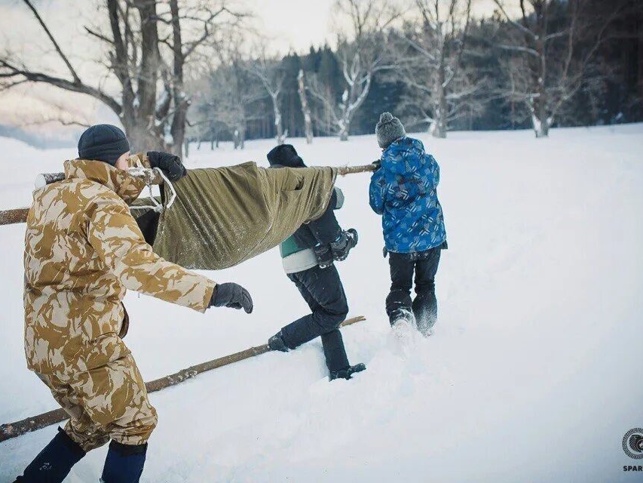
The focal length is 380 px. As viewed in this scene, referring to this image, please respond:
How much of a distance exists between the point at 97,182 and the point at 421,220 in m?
2.44

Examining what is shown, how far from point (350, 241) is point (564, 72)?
788 inches

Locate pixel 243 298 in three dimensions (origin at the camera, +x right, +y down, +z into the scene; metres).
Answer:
(-0.34, 0.25, 1.62)

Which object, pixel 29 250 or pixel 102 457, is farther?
pixel 102 457

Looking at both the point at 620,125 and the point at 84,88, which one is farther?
the point at 620,125

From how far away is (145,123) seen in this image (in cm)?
1038

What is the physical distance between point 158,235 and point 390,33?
24528 millimetres

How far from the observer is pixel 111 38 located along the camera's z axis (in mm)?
9983

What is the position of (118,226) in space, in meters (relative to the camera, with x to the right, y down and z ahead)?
(-0.79, -0.06, 1.44)

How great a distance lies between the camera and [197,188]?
2.21m

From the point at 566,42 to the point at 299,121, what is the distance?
92.8ft

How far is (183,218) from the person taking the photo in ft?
7.06

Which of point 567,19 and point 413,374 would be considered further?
point 567,19

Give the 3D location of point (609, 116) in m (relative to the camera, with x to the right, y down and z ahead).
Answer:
(20.92, -9.08, 28.11)

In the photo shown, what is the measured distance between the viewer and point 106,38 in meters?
9.65

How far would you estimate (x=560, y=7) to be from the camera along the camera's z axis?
84.1 ft

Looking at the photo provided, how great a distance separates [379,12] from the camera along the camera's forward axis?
2117 centimetres

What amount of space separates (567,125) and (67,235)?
1386 inches

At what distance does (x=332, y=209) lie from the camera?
120 inches

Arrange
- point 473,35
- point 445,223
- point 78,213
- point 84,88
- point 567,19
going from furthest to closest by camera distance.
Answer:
point 473,35
point 567,19
point 84,88
point 445,223
point 78,213

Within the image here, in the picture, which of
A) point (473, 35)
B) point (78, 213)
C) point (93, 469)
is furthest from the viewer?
point (473, 35)

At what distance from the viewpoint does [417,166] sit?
316cm

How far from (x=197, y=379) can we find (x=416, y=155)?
8.46ft
